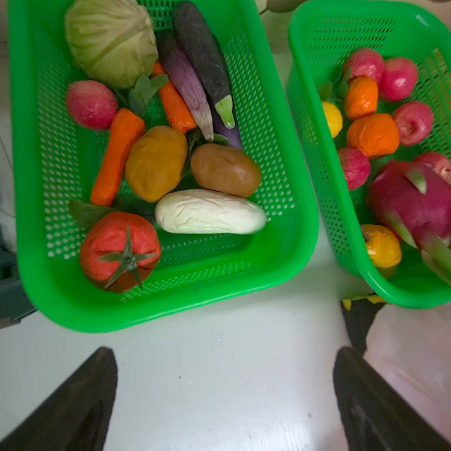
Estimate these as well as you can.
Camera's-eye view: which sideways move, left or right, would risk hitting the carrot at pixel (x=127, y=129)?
left
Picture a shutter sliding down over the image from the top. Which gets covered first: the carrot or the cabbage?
the cabbage
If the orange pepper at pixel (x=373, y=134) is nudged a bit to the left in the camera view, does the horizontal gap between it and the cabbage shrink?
yes
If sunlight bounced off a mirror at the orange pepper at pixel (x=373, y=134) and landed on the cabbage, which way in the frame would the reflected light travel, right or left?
left
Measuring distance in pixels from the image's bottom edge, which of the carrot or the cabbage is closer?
the carrot
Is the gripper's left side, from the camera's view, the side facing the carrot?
yes
